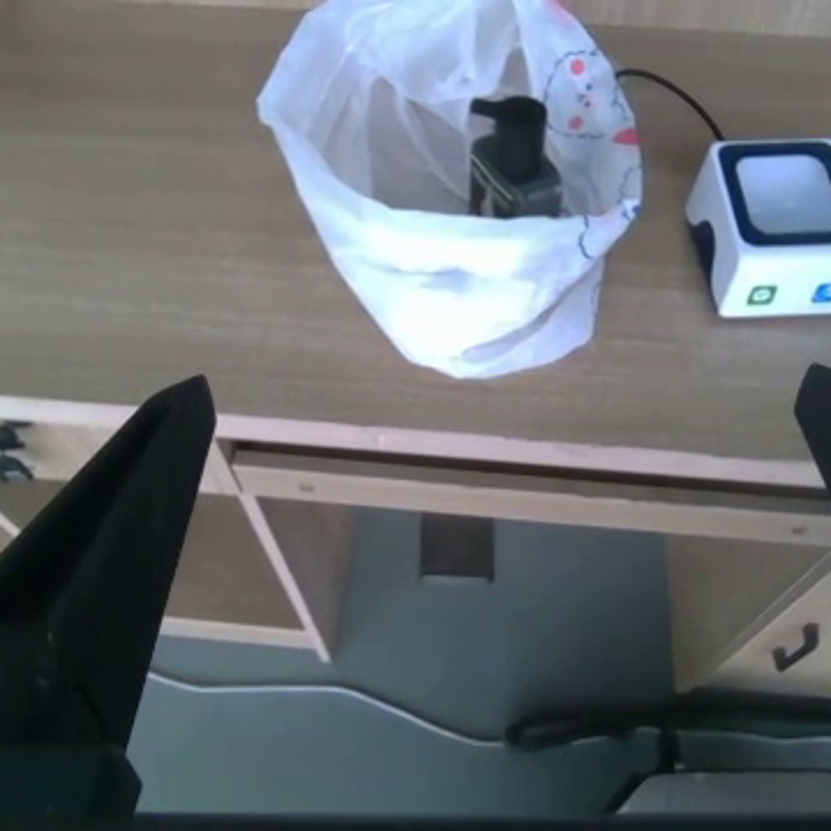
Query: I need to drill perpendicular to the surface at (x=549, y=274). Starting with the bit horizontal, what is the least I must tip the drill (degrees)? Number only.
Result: 2
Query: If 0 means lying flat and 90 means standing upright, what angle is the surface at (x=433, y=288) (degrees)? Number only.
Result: 56
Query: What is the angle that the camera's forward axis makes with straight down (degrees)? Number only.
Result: 34
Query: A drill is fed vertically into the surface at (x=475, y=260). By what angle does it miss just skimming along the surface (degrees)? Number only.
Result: 16
